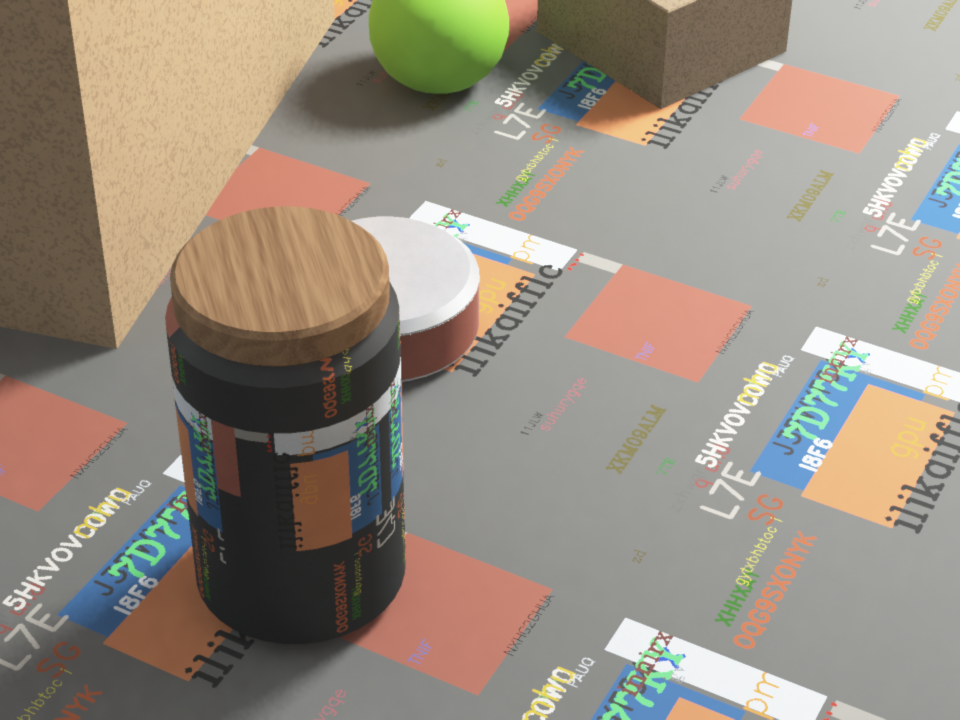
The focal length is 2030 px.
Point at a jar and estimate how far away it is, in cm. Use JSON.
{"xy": [289, 421], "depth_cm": 69.3}
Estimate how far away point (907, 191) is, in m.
1.00
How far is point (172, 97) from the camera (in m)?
0.92
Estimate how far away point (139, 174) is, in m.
0.90
